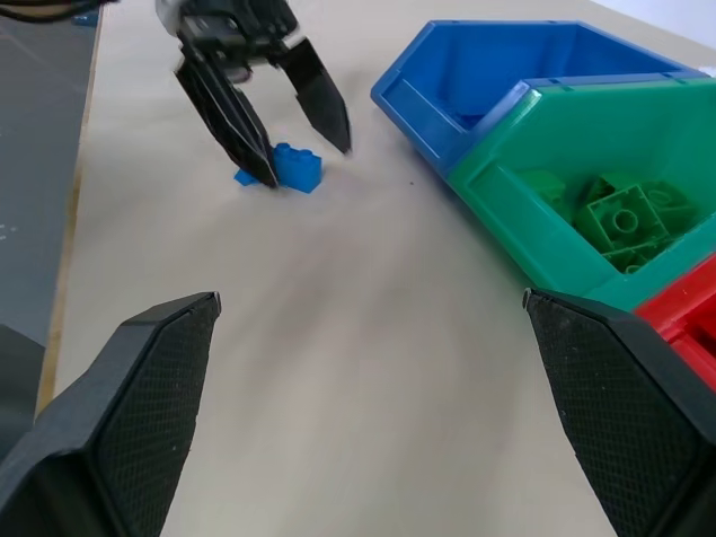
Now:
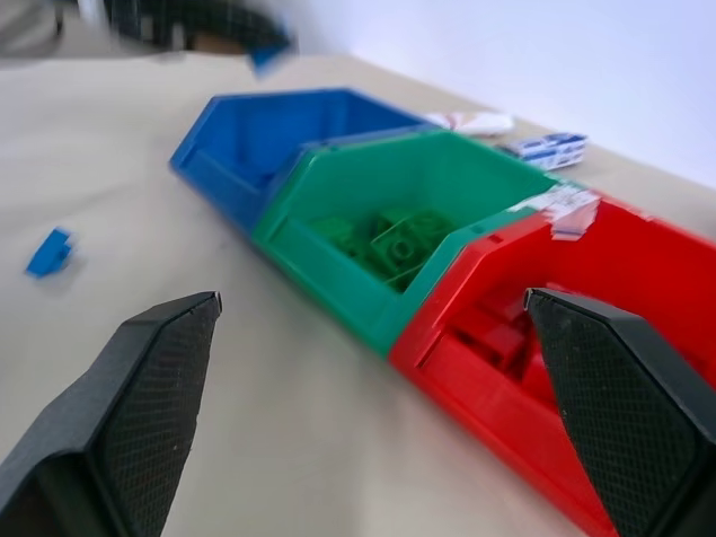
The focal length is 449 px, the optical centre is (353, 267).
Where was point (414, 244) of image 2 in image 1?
[639, 217]
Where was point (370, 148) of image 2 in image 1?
[611, 92]
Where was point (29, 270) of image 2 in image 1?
[236, 179]
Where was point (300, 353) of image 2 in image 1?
[483, 314]
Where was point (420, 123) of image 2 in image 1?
[676, 70]
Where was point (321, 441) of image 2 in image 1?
[497, 417]
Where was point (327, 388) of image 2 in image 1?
[510, 360]
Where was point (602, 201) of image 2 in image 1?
out of view
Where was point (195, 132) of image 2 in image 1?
[404, 59]
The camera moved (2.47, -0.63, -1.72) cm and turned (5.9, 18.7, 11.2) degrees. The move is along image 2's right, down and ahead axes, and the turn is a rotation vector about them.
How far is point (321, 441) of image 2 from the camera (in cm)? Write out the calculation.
In image 1: (497, 417)
Lens distortion: small
Without the rotation = (497, 417) rotated by (-5.9, -18.7, -11.2) degrees = (379, 443)
Parallax in x = 379 − 321 = 58 px
Pixels from centre = 379 − 353 = 26 px
Depth = (focal length × move right − pixels from centre × move ahead) ÷ parallax = (449 × 2.47 − 26 × (-1.72)) ÷ 58 = (1109.03 − (-44.72)) ÷ 58 = 1153.75 ÷ 58 = 19.9 cm
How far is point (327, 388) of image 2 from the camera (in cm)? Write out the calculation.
In image 1: (510, 360)
Lens distortion: small
Without the rotation = (510, 360) rotated by (-5.9, -18.7, -11.2) degrees = (379, 385)
Parallax in x = 379 − 327 = 52 px
Pixels from centre = 379 − 353 = 26 px
Depth = (focal length × move right − pixels from centre × move ahead) ÷ parallax = (449 × 2.47 − 26 × (-1.72)) ÷ 52 = (1109.03 − (-44.72)) ÷ 52 = 1153.75 ÷ 52 = 22.2 cm
